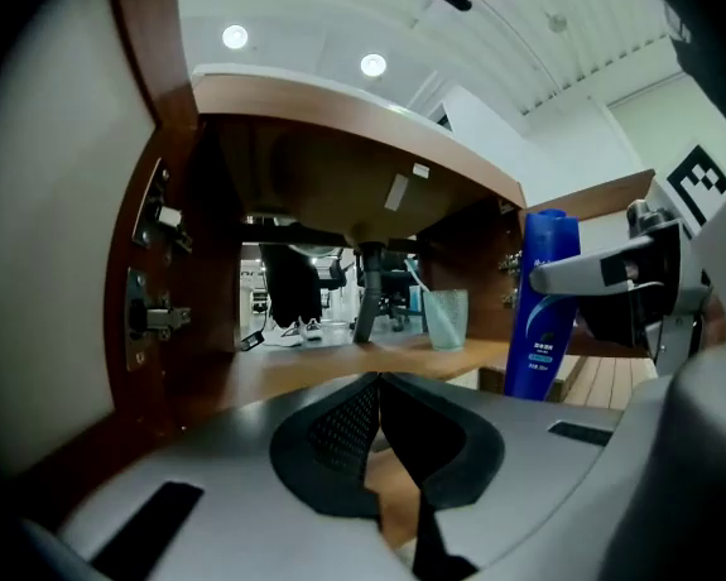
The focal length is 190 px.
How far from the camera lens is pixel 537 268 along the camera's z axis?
0.119 m

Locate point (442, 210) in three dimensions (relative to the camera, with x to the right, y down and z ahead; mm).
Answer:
(161, -163, 349)

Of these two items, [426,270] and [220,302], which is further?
[426,270]

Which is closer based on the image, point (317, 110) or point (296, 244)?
point (317, 110)

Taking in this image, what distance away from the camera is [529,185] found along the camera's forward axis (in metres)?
1.753

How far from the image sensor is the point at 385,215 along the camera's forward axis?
0.323m

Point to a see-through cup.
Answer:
[447, 317]

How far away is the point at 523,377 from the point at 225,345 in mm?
460

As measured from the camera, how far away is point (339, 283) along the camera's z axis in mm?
1708

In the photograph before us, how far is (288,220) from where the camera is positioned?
19.38 inches

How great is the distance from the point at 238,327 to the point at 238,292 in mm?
86

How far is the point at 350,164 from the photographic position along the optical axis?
0.247m

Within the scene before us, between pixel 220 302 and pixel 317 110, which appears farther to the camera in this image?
pixel 220 302

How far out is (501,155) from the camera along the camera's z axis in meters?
2.011

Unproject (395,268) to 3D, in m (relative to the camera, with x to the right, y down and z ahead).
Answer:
(0.316, -0.213, 1.807)

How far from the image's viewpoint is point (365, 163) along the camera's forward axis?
0.248 m

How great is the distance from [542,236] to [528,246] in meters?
0.016

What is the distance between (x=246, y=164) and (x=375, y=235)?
0.883 feet
